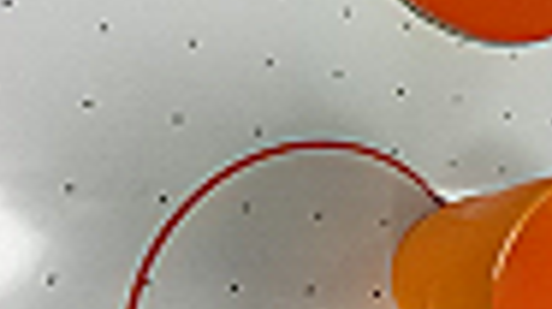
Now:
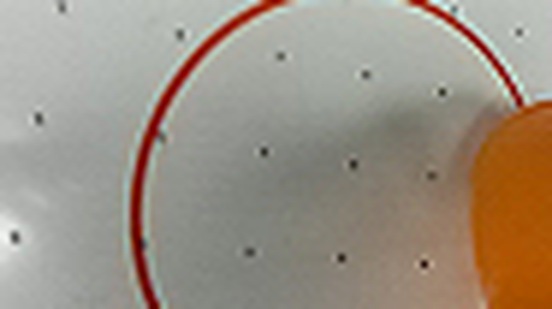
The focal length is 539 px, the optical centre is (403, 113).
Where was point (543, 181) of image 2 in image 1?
out of view
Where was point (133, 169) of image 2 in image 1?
out of view
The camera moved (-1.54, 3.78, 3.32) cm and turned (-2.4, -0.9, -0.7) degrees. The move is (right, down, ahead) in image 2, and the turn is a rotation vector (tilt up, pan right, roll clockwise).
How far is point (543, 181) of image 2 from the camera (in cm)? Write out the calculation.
In image 1: out of view, so can't triangulate
Depth ~ 11.4 cm
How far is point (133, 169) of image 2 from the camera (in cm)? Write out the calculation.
In image 1: out of view, so can't triangulate
Depth ~ 12.7 cm
